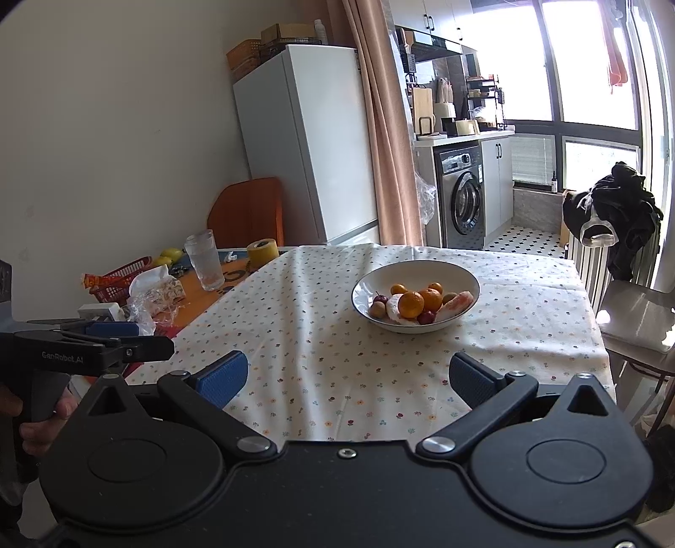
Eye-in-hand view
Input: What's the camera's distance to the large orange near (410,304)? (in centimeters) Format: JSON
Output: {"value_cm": 44.2}
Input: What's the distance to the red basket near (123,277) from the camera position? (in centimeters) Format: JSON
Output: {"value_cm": 73.3}
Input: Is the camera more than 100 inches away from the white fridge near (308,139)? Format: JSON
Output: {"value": false}
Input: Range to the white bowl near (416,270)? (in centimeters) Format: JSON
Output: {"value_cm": 57.0}
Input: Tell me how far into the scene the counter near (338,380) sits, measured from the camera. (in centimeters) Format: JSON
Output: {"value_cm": 39.5}
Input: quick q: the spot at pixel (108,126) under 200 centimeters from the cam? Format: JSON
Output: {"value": true}
